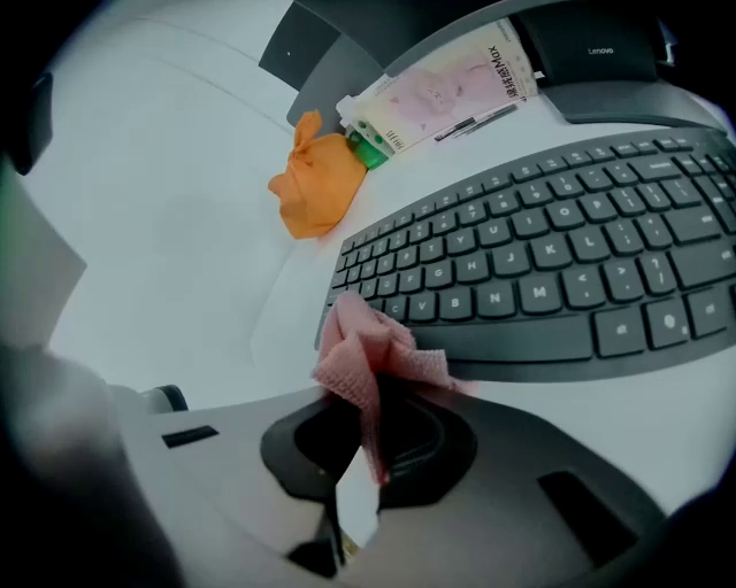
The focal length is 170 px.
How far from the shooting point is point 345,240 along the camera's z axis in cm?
21.0

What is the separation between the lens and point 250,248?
514 millimetres

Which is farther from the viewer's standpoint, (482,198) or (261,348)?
(261,348)

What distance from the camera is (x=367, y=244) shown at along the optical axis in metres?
0.169

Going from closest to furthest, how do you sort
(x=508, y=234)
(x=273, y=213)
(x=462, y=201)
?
1. (x=508, y=234)
2. (x=462, y=201)
3. (x=273, y=213)

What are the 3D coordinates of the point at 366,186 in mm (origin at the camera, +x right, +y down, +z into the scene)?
(-11, -218, 324)

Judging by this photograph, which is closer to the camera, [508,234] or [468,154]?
[508,234]

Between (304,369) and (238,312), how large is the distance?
0.470 meters

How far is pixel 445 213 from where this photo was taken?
0.108 meters

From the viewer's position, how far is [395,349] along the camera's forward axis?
0.094 metres

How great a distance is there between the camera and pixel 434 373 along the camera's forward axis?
8.7 centimetres

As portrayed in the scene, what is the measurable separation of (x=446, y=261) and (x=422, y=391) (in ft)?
0.236

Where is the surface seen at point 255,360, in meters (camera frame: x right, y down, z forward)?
(-0.297, 0.171, 0.384)

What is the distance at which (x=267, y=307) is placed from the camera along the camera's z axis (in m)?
0.501

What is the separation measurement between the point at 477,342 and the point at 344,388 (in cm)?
6.4

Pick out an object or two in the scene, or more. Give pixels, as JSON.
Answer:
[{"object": "cloth", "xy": [362, 350]}, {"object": "keyboard", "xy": [541, 264]}, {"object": "table", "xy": [173, 230]}]

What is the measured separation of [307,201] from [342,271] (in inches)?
7.48

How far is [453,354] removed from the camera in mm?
73
